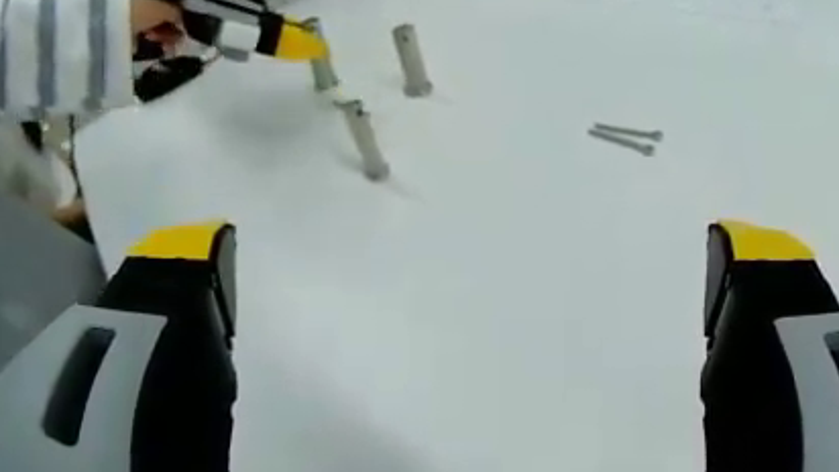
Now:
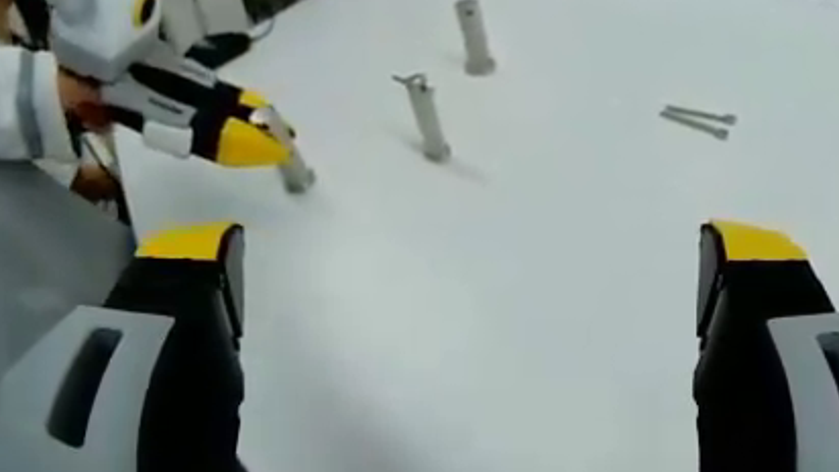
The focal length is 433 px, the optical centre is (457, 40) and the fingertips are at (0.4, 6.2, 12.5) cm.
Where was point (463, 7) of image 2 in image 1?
[400, 33]
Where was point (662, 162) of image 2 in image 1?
[593, 179]
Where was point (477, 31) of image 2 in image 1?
[414, 56]
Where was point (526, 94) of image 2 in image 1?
[462, 115]
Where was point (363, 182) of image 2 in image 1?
[303, 202]
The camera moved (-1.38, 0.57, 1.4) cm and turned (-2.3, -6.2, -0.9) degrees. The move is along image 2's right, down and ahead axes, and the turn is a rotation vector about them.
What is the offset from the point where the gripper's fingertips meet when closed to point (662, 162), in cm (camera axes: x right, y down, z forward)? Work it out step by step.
Match in image 1: (593, 179)
Lens distortion: too large to triangulate
Estimated depth: about 23.9 cm
Right of the camera: about 12.7 cm
Down from the camera: about 7.6 cm
Offset = (right, down, depth) - fingertips = (12.7, 7.6, 23.9) - (0.4, 6.2, 12.5) = (12.3, 1.4, 11.4) cm
Between the fingers? no
